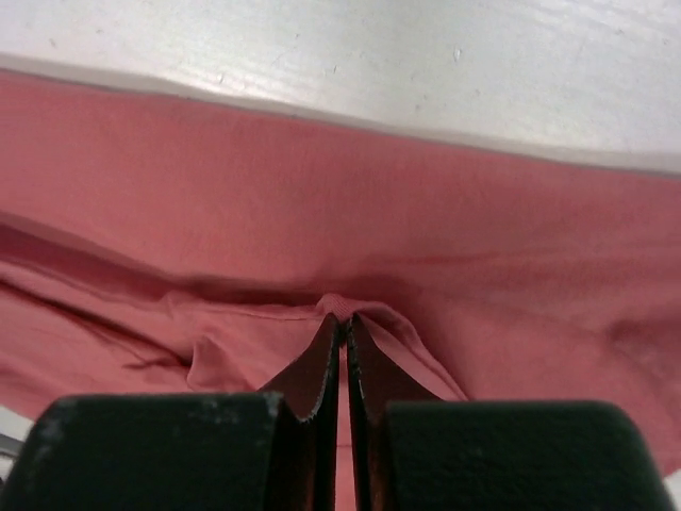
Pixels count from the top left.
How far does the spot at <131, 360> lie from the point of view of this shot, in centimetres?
22.2 centimetres
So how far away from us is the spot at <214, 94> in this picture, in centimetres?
14.6 centimetres
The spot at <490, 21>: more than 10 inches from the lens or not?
no
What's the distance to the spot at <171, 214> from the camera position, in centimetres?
16.8 centimetres
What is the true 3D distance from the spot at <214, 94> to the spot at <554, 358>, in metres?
0.161 metres
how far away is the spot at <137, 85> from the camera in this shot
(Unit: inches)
5.9 inches
